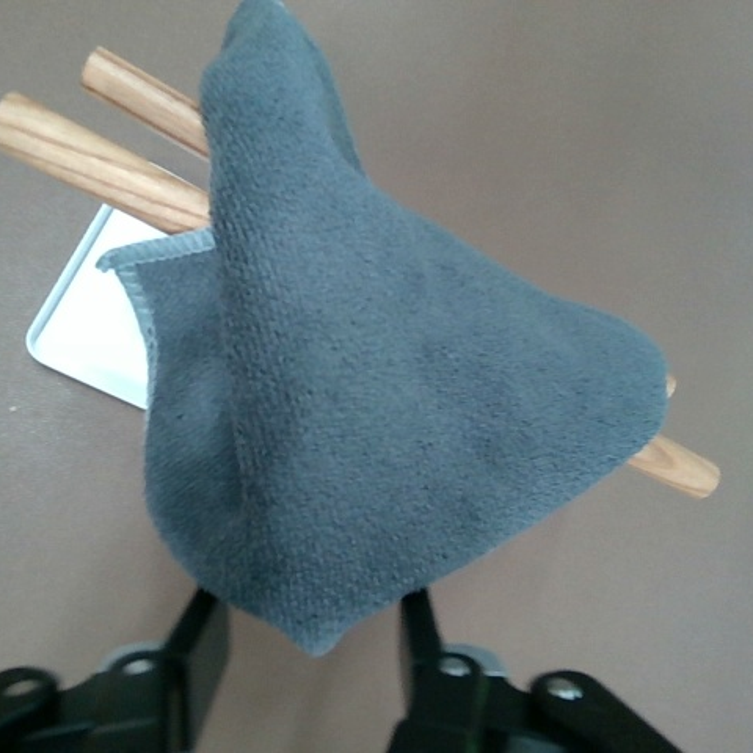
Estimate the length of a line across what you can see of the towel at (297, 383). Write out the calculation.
Real size: about 9.8 cm
Opposite edges: (161, 532), (440, 228)
Size in pixels = sqrt((440 - 161)^2 + (532 - 228)^2) = 413 px
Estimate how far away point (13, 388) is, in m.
0.25
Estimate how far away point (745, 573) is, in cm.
36.0
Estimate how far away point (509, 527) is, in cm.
13.5
